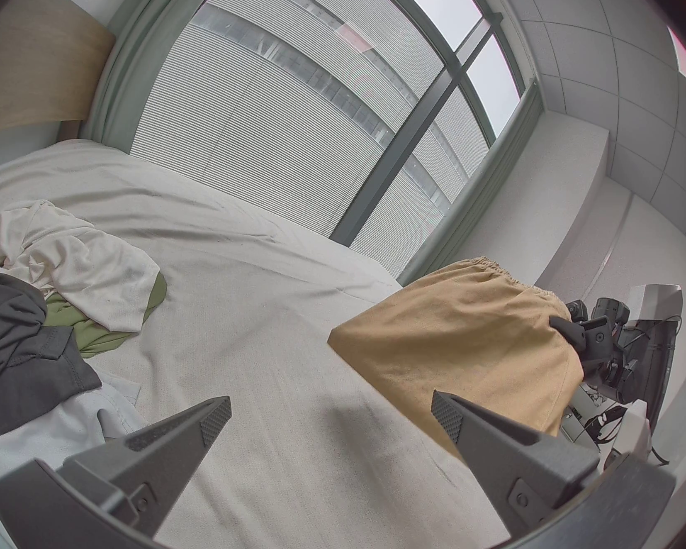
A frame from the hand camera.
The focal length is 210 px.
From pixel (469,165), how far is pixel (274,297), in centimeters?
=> 203.0 cm
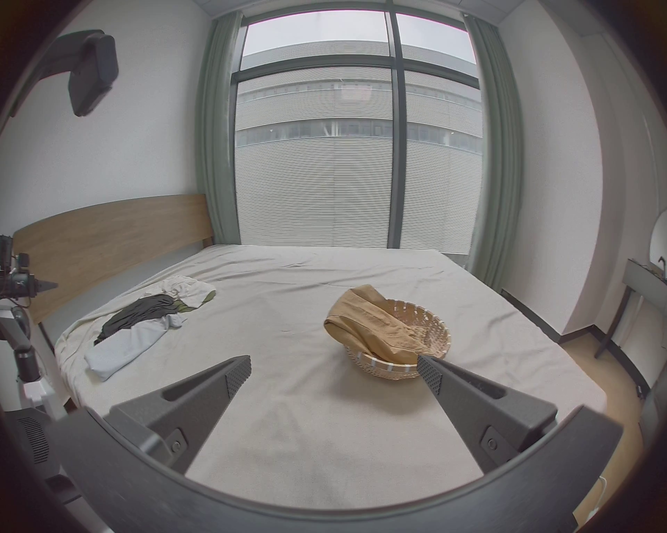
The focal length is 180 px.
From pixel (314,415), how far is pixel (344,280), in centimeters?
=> 59.0 cm
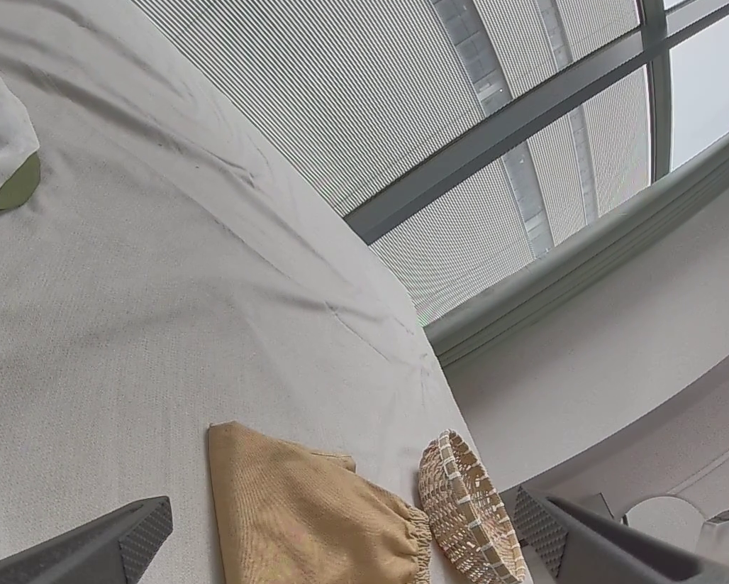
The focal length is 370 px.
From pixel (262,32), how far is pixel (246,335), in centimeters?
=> 99.6 cm
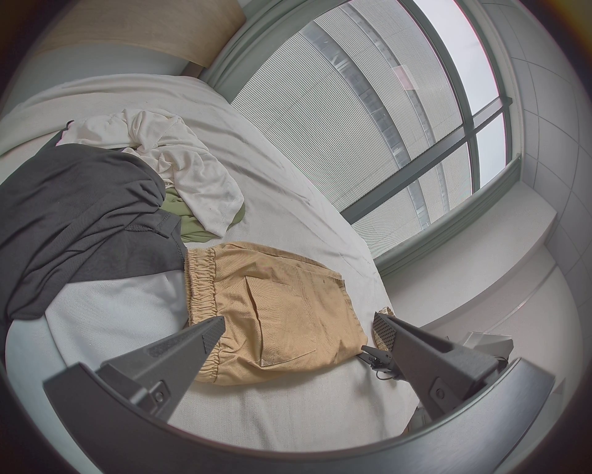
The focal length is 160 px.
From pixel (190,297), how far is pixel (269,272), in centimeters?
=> 13.5 cm
